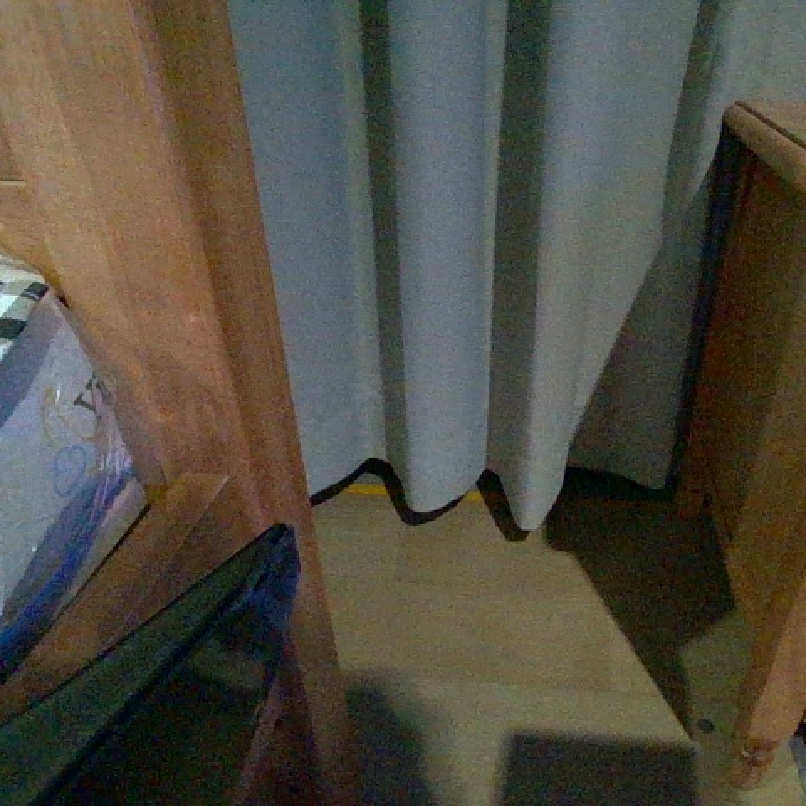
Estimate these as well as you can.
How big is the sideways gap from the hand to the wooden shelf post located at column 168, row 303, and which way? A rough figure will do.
That's 15 centimetres to the left.
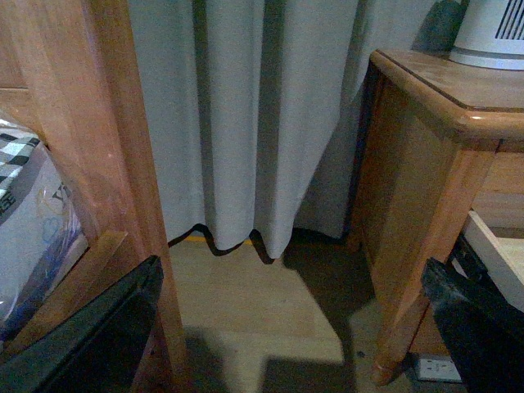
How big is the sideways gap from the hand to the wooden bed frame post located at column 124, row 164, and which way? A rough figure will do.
That's 13 centimetres to the left.
